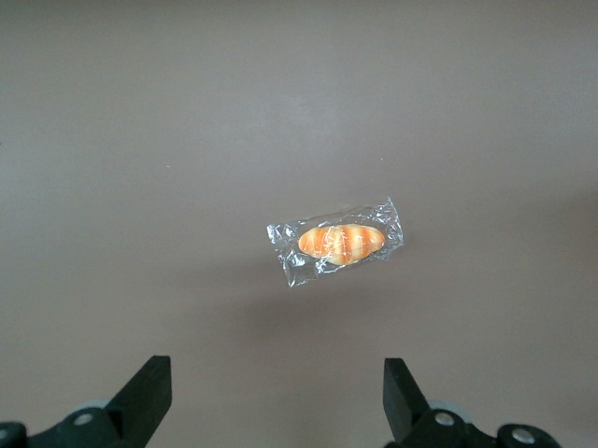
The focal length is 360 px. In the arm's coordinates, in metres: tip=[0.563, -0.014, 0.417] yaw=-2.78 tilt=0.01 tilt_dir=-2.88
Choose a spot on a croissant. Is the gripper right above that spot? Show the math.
Croissant: pixel (343, 245)
Where the gripper would land: (291, 217)
Error right in the image ≈ 0.080 m
Error up in the image ≈ -0.038 m
Image right, in the arm's axes = (cos(yaw), sin(yaw)) = (cos(-2.78), sin(-2.78)) = (-0.935, -0.354)
Image up, in the arm's axes = (-sin(yaw), cos(yaw)) = (0.354, -0.935)
Move = error right · image right + error up · image up = 0.080 · (-0.935, -0.354) + (-0.038) · (0.354, -0.935) = (-0.088, 0.007) m
Target = tip + move = (0.563, -0.014) + (-0.088, 0.007) = (0.475, -0.007) m
Length of the move = √((-0.088)² + 0.007²) = 0.088 m
Lined up (within 0.02 m)? 0.088 ≥ 0.02, so no
